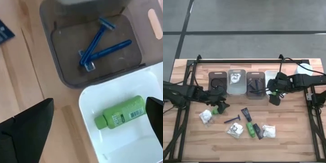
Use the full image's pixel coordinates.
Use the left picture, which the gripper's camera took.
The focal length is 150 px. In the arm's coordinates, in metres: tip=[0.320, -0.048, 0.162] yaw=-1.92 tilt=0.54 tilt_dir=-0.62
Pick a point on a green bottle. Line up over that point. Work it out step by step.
Green bottle: at (121, 115)
Spot straight below the gripper: (80, 105)
Gap right in the picture: about 0.070 m
Gap up in the picture: about -0.017 m
Picture right, in the arm's axes = (cos(yaw), sin(yaw)) = (cos(-1.92), sin(-1.92)) = (-0.342, -0.940)
Picture up, in the arm's axes = (-sin(yaw), cos(yaw)) = (0.940, -0.342)
Move = gap right * picture right + gap up * picture up = 0.070 * (-0.342, -0.940) + (-0.017) * (0.940, -0.342) = (-0.040, -0.060) m
New position = tip + move = (0.320, -0.048) + (-0.040, -0.060) = (0.280, -0.108) m
Length of the move = sqrt((-0.040)^2 + (-0.060)^2) = 0.072 m
Already lined up (within 0.02 m)? 0.072 >= 0.02, so no
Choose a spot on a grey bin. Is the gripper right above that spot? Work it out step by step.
Grey bin: at (162, 45)
Spot straight below the gripper: (80, 105)
Gap right in the picture: about 0.139 m
Gap up in the picture: about 0.105 m
Picture right, in the arm's axes = (cos(yaw), sin(yaw)) = (cos(-1.92), sin(-1.92)) = (-0.342, -0.940)
Picture up, in the arm's axes = (-sin(yaw), cos(yaw)) = (0.940, -0.342)
Move = gap right * picture right + gap up * picture up = 0.139 * (-0.342, -0.940) + 0.105 * (0.940, -0.342) = (0.051, -0.167) m
New position = tip + move = (0.320, -0.048) + (0.051, -0.167) = (0.371, -0.215) m
Length of the move = sqrt(0.051^2 + (-0.167)^2) = 0.175 m
Lined up (within 0.02 m)? 0.175 >= 0.02, so no
